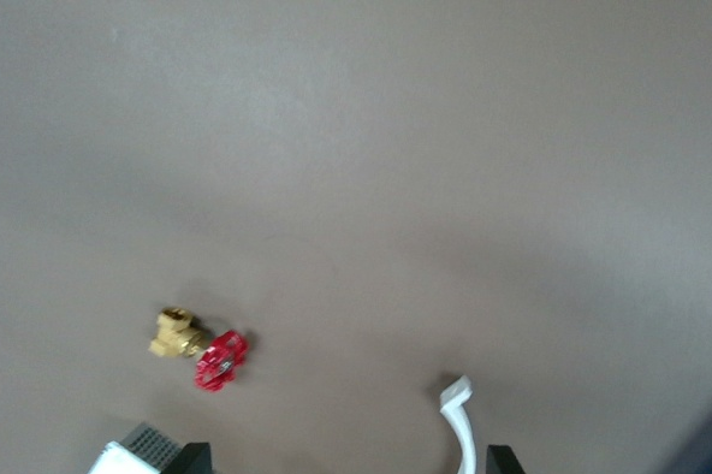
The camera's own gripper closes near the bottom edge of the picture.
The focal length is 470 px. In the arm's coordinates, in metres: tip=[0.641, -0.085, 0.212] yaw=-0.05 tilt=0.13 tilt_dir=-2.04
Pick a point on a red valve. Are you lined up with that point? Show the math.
Red valve: at (223, 357)
Where the gripper would land: (379, 314)
Gap right in the picture ~ -0.117 m
Gap up in the picture ~ -0.024 m
Picture right, in the arm's axes = (cos(yaw), sin(yaw)) = (cos(-0.05), sin(-0.05)) = (0.999, -0.050)
Picture up, in the arm's axes = (-sin(yaw), cos(yaw)) = (0.050, 0.999)
Move = gap right * picture right + gap up * picture up = -0.117 * (0.999, -0.050) + (-0.024) * (0.050, 0.999) = (-0.118, -0.018) m
New position = tip + move = (0.641, -0.085) + (-0.118, -0.018) = (0.523, -0.103) m
Distance to move = sqrt((-0.118)**2 + (-0.018)**2) = 0.119 m
Lined up (within 0.02 m)? 0.119 >= 0.02, so no
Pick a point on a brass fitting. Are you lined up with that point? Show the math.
Brass fitting: at (179, 339)
Where the gripper would land: (379, 314)
Gap right in the picture ~ -0.157 m
Gap up in the picture ~ -0.014 m
Picture right, in the arm's axes = (cos(yaw), sin(yaw)) = (cos(-0.05), sin(-0.05)) = (0.999, -0.050)
Picture up, in the arm's axes = (-sin(yaw), cos(yaw)) = (0.050, 0.999)
Move = gap right * picture right + gap up * picture up = -0.157 * (0.999, -0.050) + (-0.014) * (0.050, 0.999) = (-0.158, -0.006) m
New position = tip + move = (0.641, -0.085) + (-0.158, -0.006) = (0.483, -0.091) m
Distance to move = sqrt((-0.158)**2 + (-0.006)**2) = 0.158 m
Lined up (within 0.02 m)? 0.158 >= 0.02, so no
